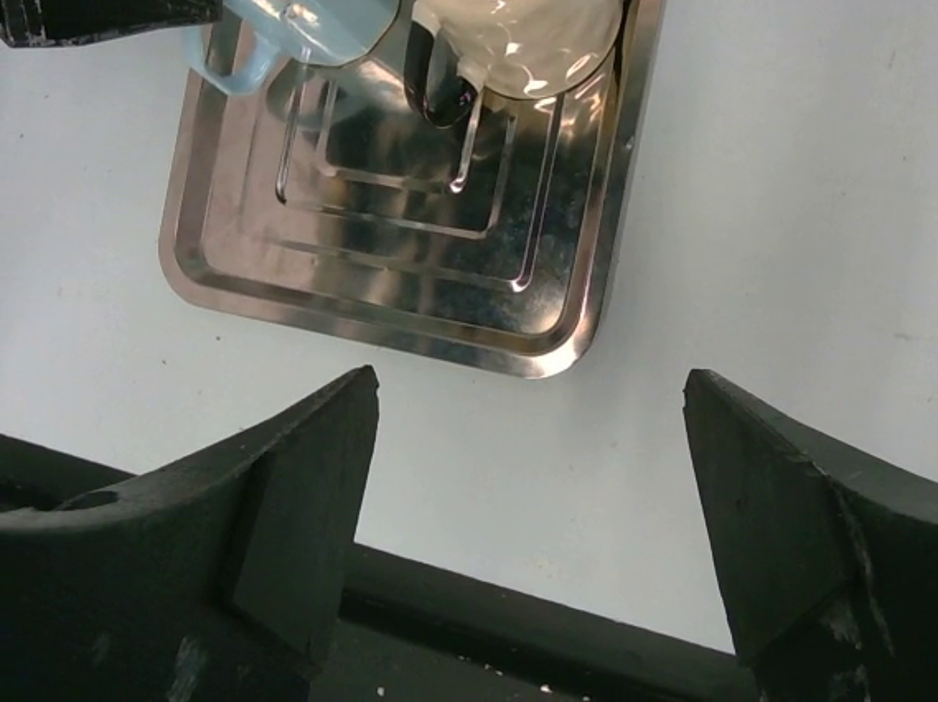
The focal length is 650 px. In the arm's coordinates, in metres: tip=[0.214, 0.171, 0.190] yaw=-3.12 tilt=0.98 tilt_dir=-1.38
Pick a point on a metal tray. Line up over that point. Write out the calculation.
Metal tray: at (323, 215)
Going straight down, the gripper lands at: (622, 369)
Offset right in the picture ≈ -0.162 m
Offset up in the picture ≈ 0.086 m
Picture right, in the arm's axes = (cos(yaw), sin(yaw)) = (cos(-3.12), sin(-3.12)) = (-1.000, -0.022)
Picture up, in the arm's axes = (-sin(yaw), cos(yaw)) = (0.022, -1.000)
Move = offset right × picture right + offset up × picture up = -0.162 × (-1.000, -0.022) + 0.086 × (0.022, -1.000) = (0.164, -0.082) m
New position = tip + move = (0.214, 0.171) + (0.164, -0.082) = (0.378, 0.089) m
Length of the move = √(0.164² + (-0.082)²) = 0.183 m
Lined up already (within 0.02 m)? 0.183 ≥ 0.02, so no
